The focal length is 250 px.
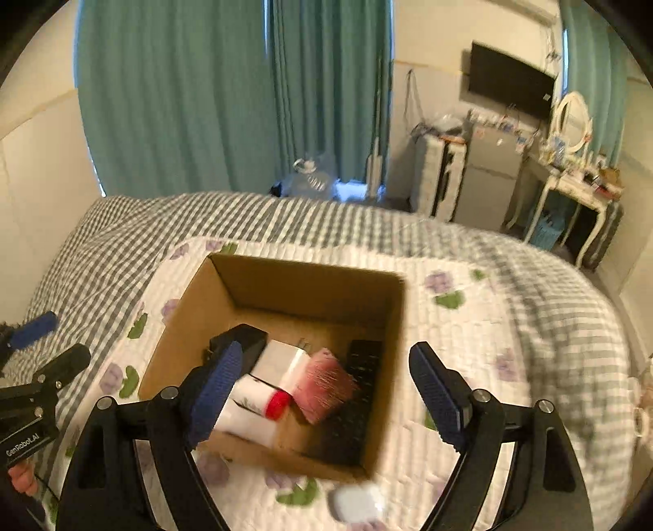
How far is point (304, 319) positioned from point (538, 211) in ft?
6.125

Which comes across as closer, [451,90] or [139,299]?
[139,299]

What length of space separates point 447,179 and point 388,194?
71.0 centimetres

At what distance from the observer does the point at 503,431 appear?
5.1 centimetres

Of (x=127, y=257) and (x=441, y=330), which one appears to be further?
(x=127, y=257)

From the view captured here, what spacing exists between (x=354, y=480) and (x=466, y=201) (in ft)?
5.826

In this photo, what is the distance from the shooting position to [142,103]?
0.672m

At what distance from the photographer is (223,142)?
1.276 metres

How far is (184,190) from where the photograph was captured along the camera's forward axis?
3.692 feet

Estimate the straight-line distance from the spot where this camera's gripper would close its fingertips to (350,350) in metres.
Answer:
0.174

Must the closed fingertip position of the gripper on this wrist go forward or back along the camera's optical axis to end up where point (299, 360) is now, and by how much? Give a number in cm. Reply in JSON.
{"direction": "forward", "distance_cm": 13.6}

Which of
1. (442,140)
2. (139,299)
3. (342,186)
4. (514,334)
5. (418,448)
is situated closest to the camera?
(418,448)

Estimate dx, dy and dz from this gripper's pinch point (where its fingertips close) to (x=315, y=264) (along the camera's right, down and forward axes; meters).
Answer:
(-0.012, -0.046, 0.120)

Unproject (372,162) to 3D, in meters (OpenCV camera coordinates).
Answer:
(0.380, -0.933, 1.929)

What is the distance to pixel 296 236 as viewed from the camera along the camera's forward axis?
43.0cm

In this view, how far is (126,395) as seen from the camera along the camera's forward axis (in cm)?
23.2

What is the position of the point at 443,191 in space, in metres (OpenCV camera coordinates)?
(0.778, -0.551, 1.478)

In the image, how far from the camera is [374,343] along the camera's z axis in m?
0.292

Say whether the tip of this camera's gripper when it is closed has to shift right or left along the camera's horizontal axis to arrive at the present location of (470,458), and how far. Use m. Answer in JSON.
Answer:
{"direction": "right", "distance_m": 0.037}

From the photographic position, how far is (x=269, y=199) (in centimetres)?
53.4

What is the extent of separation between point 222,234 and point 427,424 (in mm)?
440

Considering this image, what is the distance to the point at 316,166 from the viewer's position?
163.7 cm

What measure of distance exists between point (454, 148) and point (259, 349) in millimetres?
1572

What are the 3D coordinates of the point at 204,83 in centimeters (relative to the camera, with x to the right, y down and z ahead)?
(-65.3, -102.0, 94.0)

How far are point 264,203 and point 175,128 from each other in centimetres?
92.2

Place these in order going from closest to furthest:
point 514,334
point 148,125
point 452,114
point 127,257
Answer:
point 514,334, point 127,257, point 148,125, point 452,114

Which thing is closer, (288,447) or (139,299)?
(288,447)
